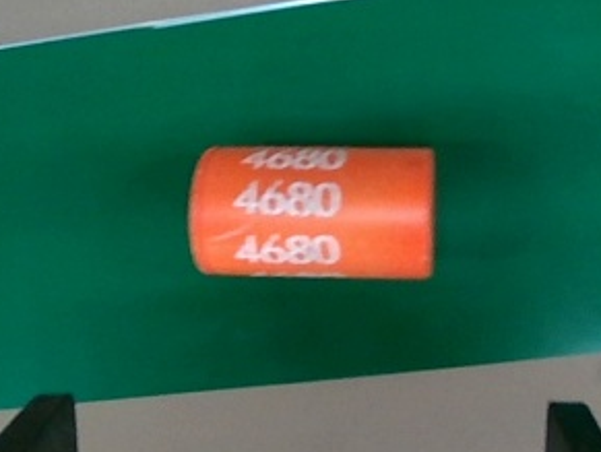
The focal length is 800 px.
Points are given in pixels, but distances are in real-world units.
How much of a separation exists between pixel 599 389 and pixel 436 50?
0.656 feet

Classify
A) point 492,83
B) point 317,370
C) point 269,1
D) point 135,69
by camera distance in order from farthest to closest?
1. point 269,1
2. point 317,370
3. point 135,69
4. point 492,83

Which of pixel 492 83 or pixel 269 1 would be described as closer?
pixel 492 83

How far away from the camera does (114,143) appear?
0.312 m

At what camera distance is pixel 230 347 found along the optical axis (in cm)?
32.9

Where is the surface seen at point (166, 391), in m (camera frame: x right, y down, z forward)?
(-0.053, 0.066, 0.339)

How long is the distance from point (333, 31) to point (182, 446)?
247mm

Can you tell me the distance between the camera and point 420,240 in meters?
0.231

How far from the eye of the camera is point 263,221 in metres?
0.239

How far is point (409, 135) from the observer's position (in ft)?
0.957

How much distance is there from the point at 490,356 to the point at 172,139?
148 millimetres

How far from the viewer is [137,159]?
1.024ft

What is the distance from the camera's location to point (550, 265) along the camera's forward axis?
296mm

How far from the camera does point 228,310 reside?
12.77 inches

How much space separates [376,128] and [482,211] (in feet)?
0.164

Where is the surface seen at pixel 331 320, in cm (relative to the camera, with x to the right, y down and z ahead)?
(1.3, 3.6, 31.8)

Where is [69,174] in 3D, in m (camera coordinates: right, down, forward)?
(-0.089, -0.021, 0.319)

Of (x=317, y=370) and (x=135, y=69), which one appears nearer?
(x=135, y=69)

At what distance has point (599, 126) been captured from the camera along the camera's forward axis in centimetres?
27.9

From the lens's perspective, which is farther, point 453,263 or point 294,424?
point 294,424

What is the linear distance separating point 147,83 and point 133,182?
0.129 ft

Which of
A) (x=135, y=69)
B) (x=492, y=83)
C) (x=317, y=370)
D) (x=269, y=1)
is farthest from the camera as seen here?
(x=269, y=1)

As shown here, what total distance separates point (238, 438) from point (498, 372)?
0.137 meters
